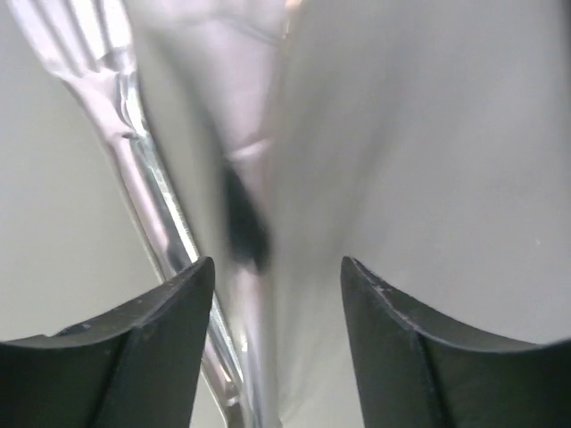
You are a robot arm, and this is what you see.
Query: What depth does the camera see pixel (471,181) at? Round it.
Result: 7 inches
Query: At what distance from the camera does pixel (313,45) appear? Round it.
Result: 6 inches
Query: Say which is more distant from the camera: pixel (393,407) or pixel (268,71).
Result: Pixel (268,71)
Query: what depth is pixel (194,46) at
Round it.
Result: 7 inches
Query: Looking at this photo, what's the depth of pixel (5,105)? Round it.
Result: 7 inches
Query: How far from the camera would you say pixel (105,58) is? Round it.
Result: 7 inches
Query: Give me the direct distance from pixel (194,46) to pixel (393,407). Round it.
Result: 7 inches
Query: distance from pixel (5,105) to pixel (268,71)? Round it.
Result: 5 inches
